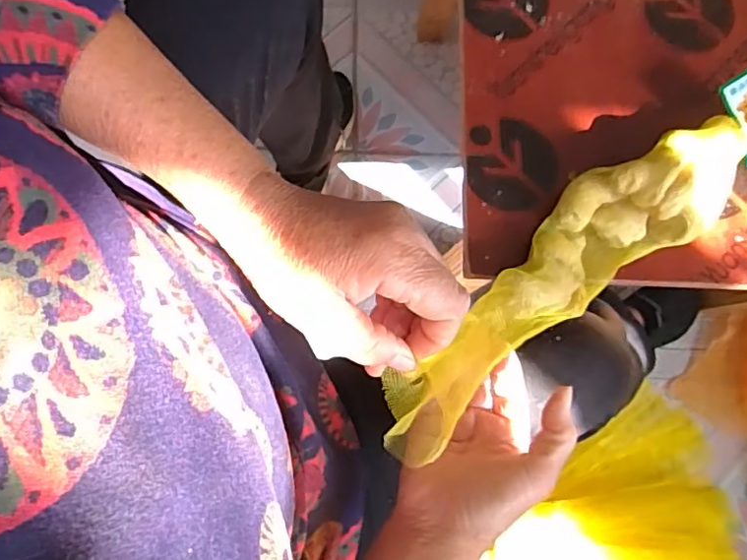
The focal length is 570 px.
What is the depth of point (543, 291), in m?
0.342
